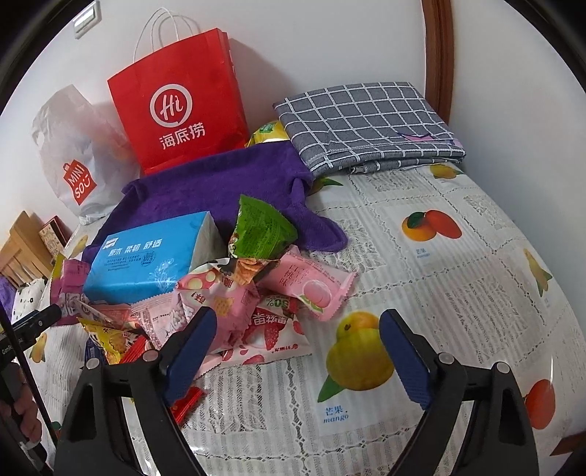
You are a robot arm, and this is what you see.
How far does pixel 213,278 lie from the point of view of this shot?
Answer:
Pixel 213,278 appears at a camera distance of 13.4 cm.
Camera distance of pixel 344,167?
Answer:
Along the camera's viewing axis, pixel 344,167 is 31.0 cm out.
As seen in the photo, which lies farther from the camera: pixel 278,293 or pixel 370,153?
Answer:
In terms of distance to the camera, between pixel 278,293 and pixel 370,153 the larger belongs to pixel 370,153.
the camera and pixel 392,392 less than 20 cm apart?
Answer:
yes
